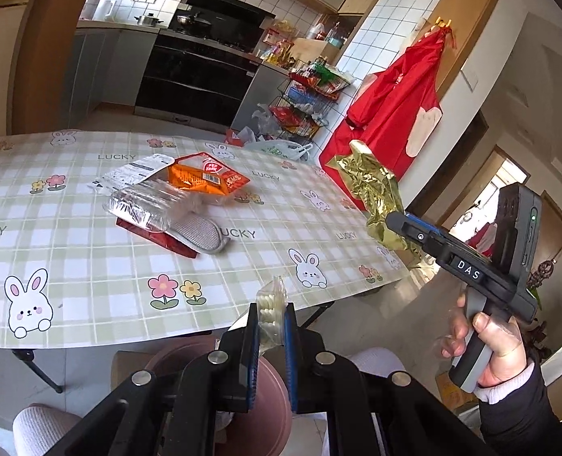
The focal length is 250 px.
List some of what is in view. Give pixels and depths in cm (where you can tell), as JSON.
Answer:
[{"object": "white label wrapper", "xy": [129, 170], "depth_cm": 40.6}, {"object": "red apron", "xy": [389, 106], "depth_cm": 90.0}, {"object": "clear plastic wrapper", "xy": [146, 202]}, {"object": "grey mesh pouch", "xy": [203, 235]}, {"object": "table", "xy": [69, 267], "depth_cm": 24.1}, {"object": "orange snack bag", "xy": [207, 176], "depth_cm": 45.9}]

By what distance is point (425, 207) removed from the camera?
3.621 metres

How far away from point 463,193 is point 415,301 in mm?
3183

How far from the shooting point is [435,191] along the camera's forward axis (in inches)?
138.95

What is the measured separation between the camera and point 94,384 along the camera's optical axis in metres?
0.446

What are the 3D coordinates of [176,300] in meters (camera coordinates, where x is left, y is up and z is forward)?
(0.137, -0.094, 0.300)

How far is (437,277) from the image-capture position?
2.359 m

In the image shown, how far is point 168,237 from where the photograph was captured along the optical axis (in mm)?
348

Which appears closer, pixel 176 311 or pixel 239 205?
pixel 176 311

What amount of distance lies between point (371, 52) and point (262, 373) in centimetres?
192.0

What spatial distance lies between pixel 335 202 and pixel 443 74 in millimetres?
844

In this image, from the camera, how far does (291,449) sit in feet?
1.852

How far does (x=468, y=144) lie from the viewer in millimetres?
3035

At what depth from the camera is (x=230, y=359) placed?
0.250ft

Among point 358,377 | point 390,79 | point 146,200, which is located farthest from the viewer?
point 390,79

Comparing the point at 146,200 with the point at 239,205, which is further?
the point at 239,205

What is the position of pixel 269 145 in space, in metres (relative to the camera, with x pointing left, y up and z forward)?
(0.070, 0.549, 1.597)

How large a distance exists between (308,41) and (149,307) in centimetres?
241.8
